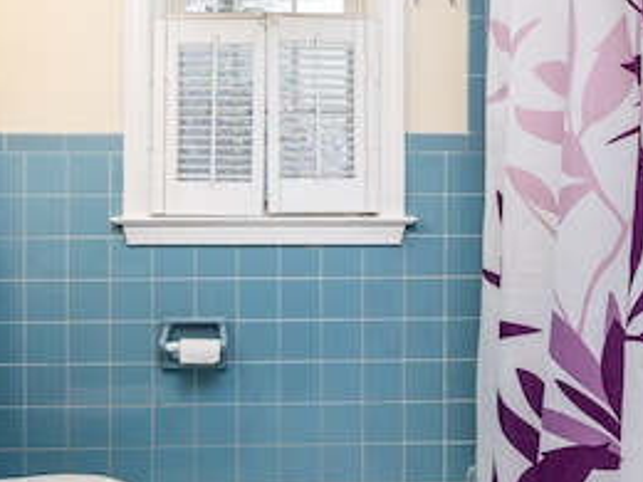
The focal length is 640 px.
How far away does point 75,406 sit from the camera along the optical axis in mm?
1671

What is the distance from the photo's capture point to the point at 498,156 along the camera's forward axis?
1.32 metres

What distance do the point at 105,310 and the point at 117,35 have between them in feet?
2.37

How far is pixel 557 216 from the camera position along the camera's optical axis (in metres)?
1.08

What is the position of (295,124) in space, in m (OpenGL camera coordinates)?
(-0.07, 0.31, -1.71)

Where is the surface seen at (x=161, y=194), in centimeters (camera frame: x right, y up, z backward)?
(-43, 13, -168)

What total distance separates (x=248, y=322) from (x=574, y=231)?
96cm

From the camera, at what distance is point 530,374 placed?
1139mm

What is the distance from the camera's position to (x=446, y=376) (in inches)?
69.1

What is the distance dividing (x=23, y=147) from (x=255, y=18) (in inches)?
27.5

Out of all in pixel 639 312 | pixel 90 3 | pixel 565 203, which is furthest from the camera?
pixel 90 3

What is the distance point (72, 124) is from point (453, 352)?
1.18m

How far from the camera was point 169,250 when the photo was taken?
1.68m

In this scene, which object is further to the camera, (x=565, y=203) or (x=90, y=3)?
(x=90, y=3)

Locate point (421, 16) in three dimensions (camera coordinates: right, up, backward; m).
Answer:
(0.27, 0.61, -1.73)

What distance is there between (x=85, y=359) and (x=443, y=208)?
3.39 ft

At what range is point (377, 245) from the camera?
1.72 m

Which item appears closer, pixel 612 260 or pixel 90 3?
pixel 612 260

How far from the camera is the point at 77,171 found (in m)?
1.66

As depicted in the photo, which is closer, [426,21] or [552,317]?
[552,317]

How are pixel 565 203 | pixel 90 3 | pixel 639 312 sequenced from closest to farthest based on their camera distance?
1. pixel 639 312
2. pixel 565 203
3. pixel 90 3

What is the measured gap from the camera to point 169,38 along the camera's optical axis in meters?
1.68

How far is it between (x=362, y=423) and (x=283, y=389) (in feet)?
0.77
